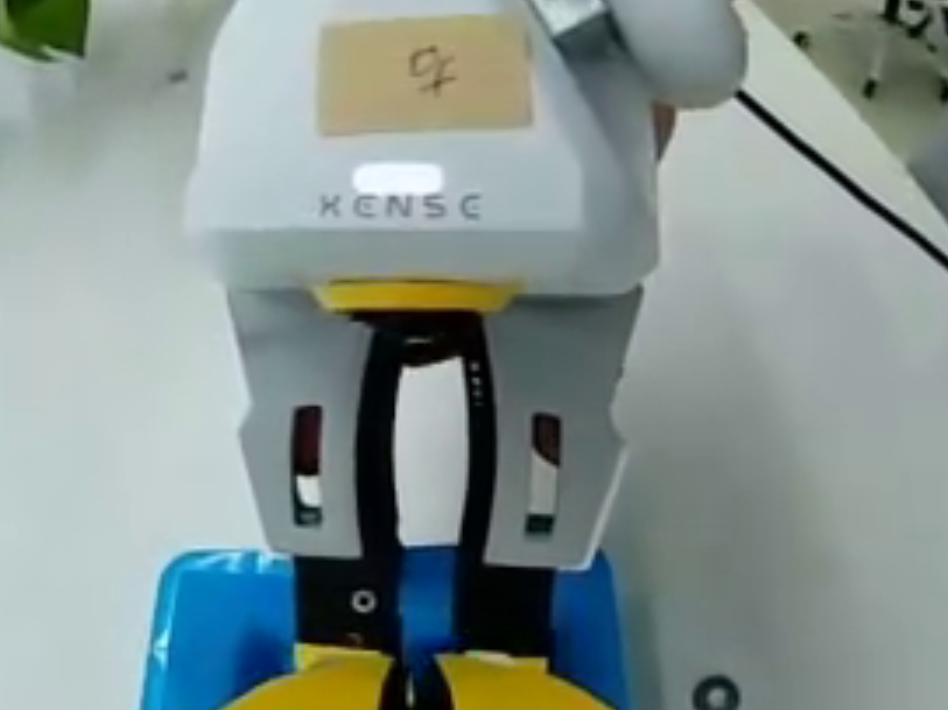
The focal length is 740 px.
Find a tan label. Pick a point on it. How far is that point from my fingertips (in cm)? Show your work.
Where the fingertips would meet: at (433, 672), depth ≈ 11.6 cm
Tan label: at (390, 75), depth ≈ 8.4 cm
Forward = object depth − fingertip depth = 8.4 − 11.6 = -3.2 cm
Right of the fingertips ≈ -0.6 cm
Down from the fingertips ≈ -8.8 cm
Distance = √(forward² + right² + down²) = √((-3.2)² + (-0.6)² + (-8.8)²) = 9.4 cm
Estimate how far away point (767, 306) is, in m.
0.31
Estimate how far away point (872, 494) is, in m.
0.24
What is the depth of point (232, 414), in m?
0.30
